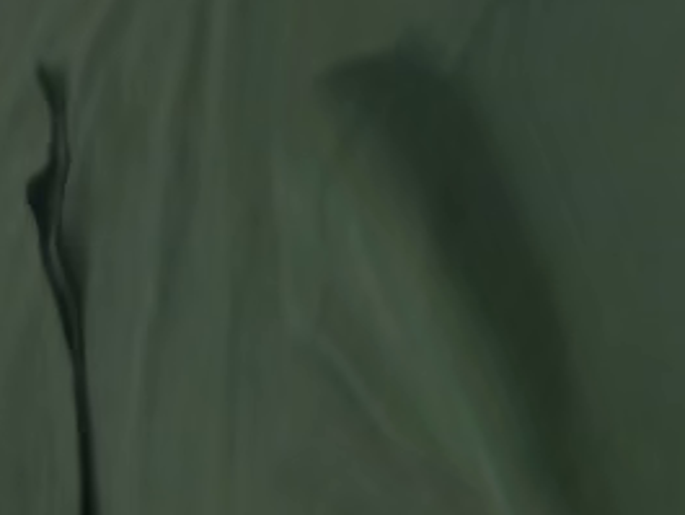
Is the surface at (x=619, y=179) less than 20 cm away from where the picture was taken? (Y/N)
N
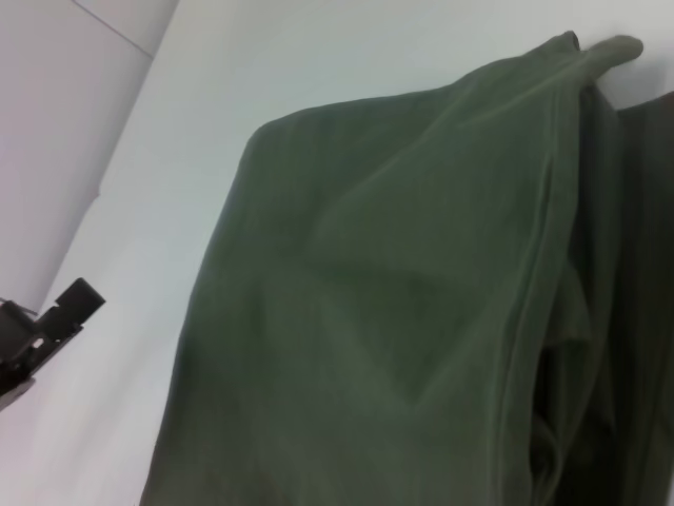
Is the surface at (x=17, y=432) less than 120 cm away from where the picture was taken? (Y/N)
Y
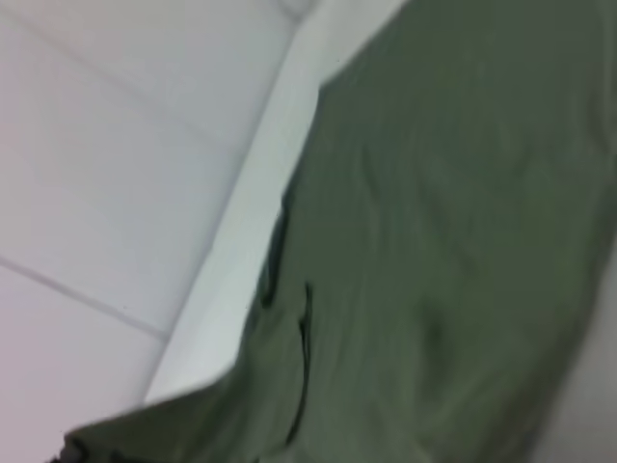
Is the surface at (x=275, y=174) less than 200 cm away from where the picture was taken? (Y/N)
Y
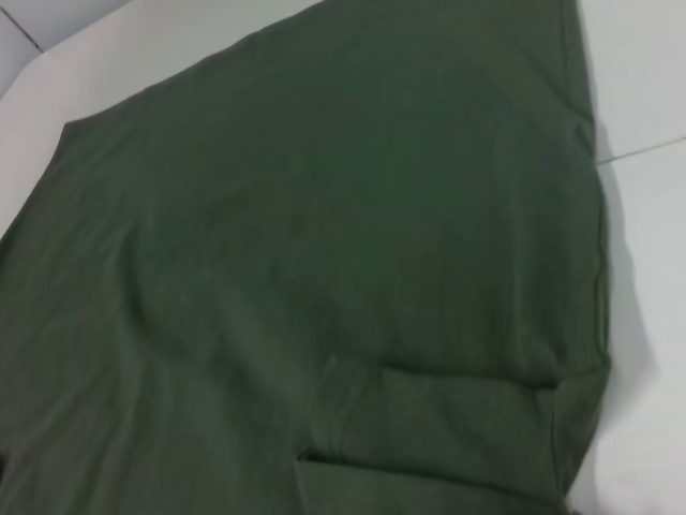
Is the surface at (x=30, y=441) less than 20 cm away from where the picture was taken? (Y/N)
N
